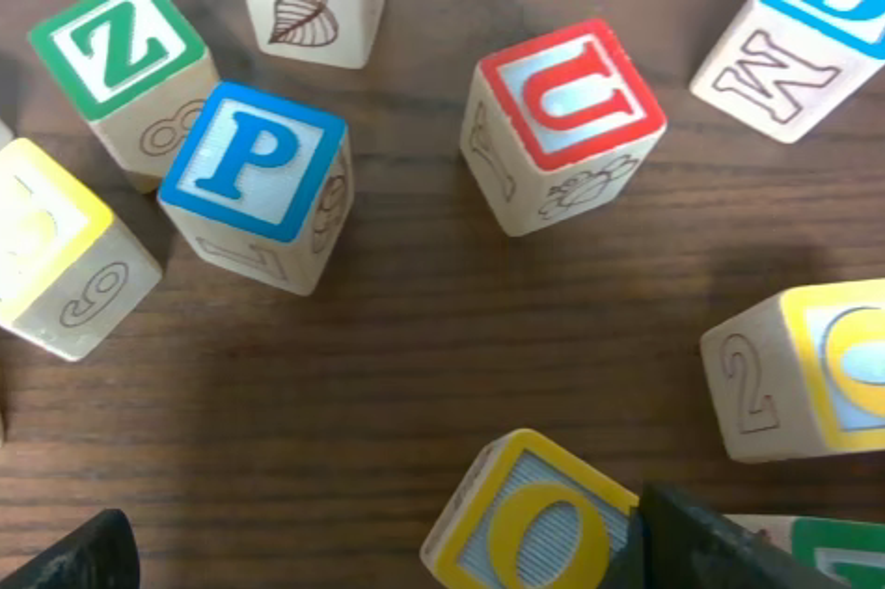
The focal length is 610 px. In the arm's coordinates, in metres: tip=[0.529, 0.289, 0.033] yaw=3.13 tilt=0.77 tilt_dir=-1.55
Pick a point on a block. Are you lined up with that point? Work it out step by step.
Block: pixel (25, 239)
Where the gripper would land if it went straight down: (372, 553)
Error right in the picture ≈ -0.068 m
Error up in the picture ≈ 0.056 m
Picture right, in the arm's axes = (cos(yaw), sin(yaw)) = (cos(3.13), sin(3.13)) = (-1.000, 0.012)
Picture up, in the arm's axes = (-sin(yaw), cos(yaw)) = (-0.012, -1.000)
Move = error right × picture right + error up × picture up = -0.068 × (-1.000, 0.012) + 0.056 × (-0.012, -1.000) = (0.067, -0.057) m
Goal = tip + move = (0.529, 0.289) + (0.067, -0.057) = (0.596, 0.232) m
Length of the move = √(0.067² + (-0.057)²) = 0.088 m
Lined up (within 0.02 m)? 0.088 ≥ 0.02, so no
